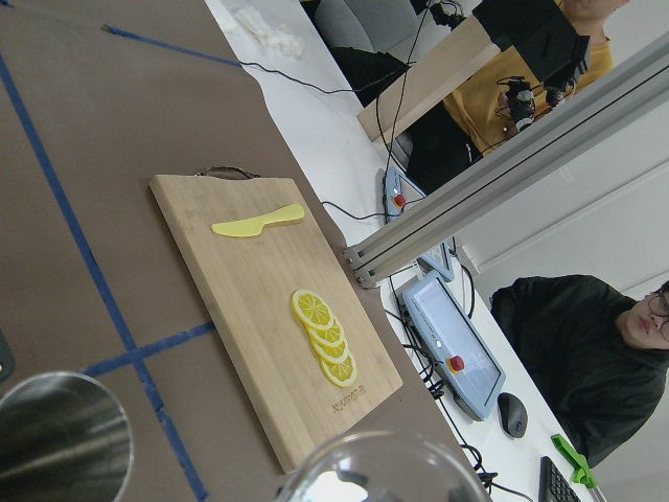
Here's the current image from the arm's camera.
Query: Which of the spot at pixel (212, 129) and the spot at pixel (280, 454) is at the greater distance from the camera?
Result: spot at pixel (212, 129)
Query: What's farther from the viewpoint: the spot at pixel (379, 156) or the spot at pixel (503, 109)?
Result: spot at pixel (503, 109)
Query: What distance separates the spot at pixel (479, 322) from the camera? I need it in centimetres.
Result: 123.8
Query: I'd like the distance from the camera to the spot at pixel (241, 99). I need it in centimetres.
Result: 75.3
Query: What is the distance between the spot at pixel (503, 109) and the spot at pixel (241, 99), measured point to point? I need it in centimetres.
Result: 108.8
